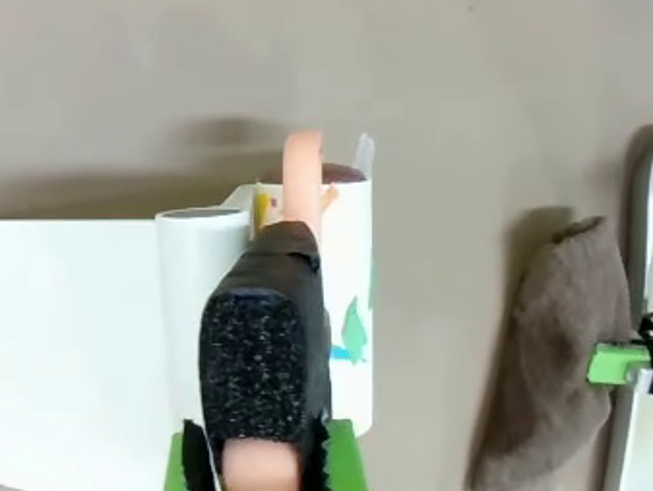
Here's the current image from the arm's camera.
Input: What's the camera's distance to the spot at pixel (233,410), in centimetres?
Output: Looks like 12 centimetres.
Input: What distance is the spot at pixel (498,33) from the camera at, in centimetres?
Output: Estimated at 38 centimetres.
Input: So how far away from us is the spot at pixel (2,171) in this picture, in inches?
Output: That's 9 inches.
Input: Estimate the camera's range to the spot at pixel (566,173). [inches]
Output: About 17 inches from the camera.
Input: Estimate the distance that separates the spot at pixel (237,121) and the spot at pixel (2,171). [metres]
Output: I'd say 0.10 metres.
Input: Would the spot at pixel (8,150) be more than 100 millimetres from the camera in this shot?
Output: yes
